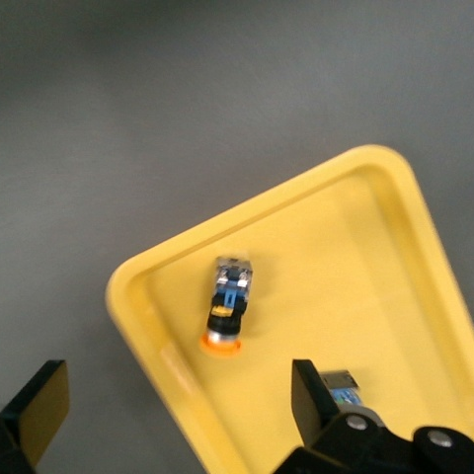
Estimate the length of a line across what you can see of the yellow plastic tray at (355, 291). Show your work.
Physical span ≈ 27.1 cm
Edges: (170, 411), (460, 296)
Span in pixels = √((460 − 170)² + (411 − 296)²) = 312 px
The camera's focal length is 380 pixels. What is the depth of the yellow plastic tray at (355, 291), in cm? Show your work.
Depth = focal length × physical span / span in pixels = 380 × 27.1 / 312 = 33.0 cm
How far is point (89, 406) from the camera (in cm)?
38.3
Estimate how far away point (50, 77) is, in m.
0.314
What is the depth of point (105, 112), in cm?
31.9
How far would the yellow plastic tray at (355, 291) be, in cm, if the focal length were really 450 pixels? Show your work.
Depth = focal length × physical span / span in pixels = 450 × 27.1 / 312 = 39.1 cm
